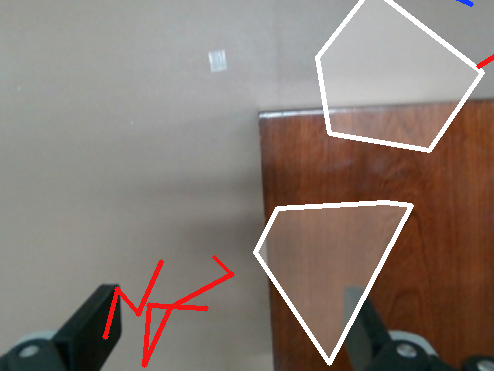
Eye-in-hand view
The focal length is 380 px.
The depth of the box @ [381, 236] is 15.9 inches.
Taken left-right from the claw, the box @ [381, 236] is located 5.6 inches to the right.
